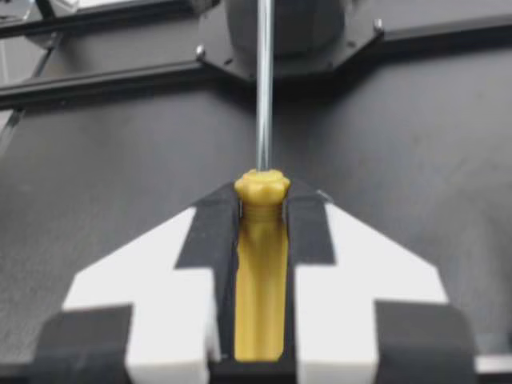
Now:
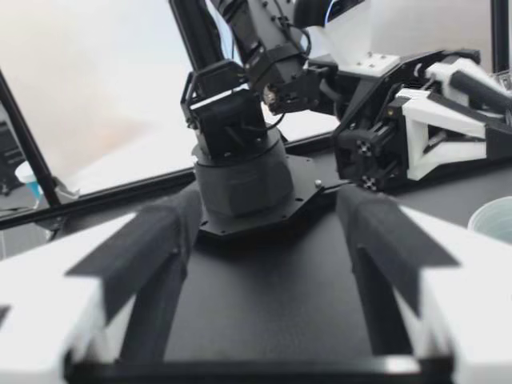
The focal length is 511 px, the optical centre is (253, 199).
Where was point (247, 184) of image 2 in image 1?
[289, 16]
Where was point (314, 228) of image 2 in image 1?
[364, 83]
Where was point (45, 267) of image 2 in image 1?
on the gripper
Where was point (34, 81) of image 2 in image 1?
out of view
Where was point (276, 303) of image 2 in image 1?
[311, 174]
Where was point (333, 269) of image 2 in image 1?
[385, 139]
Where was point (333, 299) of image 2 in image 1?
[382, 179]
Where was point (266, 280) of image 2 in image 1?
[301, 143]
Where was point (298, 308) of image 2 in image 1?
[337, 184]
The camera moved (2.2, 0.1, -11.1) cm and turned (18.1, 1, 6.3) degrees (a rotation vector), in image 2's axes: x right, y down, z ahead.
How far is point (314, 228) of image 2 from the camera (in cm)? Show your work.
Same point in image 1: (364, 83)
Lens distortion: small
Without the rotation = (364, 83) rotated by (-18.1, -1, -6.3) degrees = (348, 236)
Shift in x = 348 - 314 = 34 px
Pixels from centre = 348 - 253 = 95 px
Depth = (focal length * move right - pixels from centre * move ahead) / shift = (511 * 2.2 - 95 * (-11.1)) / 34 = (1124.2 - (-1054.5)) / 34 = 2178.7 / 34 = 64.1 cm
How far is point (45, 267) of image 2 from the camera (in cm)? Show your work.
Same point in image 1: it moves with the camera, so can't triangulate
Depth ~ 7.5 cm
